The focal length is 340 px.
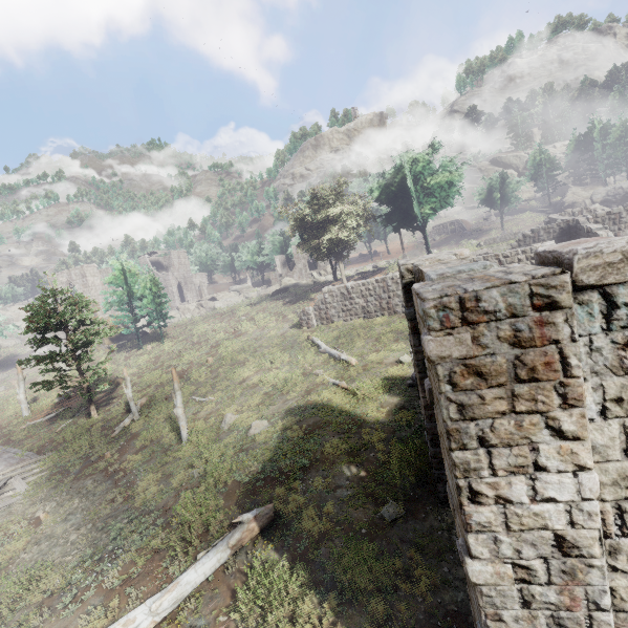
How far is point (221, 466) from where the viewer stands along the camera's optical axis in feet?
37.7

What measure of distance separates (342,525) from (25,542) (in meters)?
12.7

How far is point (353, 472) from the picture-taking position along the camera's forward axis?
10.6m

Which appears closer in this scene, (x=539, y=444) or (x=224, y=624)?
(x=539, y=444)

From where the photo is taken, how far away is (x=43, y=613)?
340 inches

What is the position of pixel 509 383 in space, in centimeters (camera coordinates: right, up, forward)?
(192, -68, 336)

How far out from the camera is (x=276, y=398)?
1769cm

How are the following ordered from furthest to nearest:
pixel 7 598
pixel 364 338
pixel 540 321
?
pixel 364 338 > pixel 7 598 > pixel 540 321

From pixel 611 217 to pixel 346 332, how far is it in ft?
70.4

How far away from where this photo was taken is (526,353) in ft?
10.7

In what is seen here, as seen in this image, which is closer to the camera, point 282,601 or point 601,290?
point 601,290

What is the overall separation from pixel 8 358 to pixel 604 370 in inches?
3082

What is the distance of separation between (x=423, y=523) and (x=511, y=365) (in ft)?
23.2

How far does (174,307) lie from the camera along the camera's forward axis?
60.2 m

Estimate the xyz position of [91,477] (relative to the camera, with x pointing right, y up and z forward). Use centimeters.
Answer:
(-1086, -796, 1628)

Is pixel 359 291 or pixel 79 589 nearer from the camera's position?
pixel 79 589

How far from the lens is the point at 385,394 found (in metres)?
14.6

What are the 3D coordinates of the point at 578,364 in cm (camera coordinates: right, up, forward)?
(248, -47, 321)

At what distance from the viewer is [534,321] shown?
10.5 feet

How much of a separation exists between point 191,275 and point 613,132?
72000 millimetres

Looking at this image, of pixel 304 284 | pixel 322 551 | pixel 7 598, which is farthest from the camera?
pixel 304 284

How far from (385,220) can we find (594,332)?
3250 cm

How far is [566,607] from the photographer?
3725mm
